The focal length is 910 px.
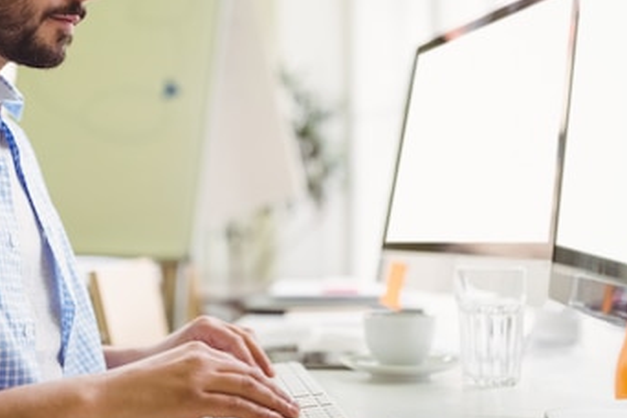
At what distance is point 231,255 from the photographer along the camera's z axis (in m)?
4.14

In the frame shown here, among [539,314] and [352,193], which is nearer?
[539,314]

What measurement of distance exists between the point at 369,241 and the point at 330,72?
0.81m

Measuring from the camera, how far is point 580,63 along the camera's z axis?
978 mm

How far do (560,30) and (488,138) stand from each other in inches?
7.2

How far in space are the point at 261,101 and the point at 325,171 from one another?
4.67 ft

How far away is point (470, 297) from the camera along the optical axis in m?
1.03

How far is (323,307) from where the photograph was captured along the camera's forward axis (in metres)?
1.91

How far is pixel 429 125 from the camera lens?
139 centimetres

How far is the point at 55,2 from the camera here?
1.07 m

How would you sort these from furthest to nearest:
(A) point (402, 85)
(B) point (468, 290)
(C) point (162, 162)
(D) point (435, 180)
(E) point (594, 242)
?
(A) point (402, 85) > (C) point (162, 162) > (D) point (435, 180) > (B) point (468, 290) > (E) point (594, 242)

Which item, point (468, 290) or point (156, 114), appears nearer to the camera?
point (468, 290)

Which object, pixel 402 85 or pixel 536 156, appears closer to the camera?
pixel 536 156

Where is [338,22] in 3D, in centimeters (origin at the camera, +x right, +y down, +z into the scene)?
(12, -88, 426)

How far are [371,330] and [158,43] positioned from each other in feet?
5.12

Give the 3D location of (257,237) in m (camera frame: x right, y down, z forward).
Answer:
(-0.26, 0.13, 4.24)

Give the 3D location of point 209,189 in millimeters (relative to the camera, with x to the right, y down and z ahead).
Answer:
(-278, -52, 2435)

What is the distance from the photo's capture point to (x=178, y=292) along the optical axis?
232 centimetres

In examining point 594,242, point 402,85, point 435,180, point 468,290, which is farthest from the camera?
point 402,85

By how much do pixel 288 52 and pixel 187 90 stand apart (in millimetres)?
1914

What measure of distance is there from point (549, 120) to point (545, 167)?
6 centimetres

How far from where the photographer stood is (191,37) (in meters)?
2.45

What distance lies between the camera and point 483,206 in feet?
3.97
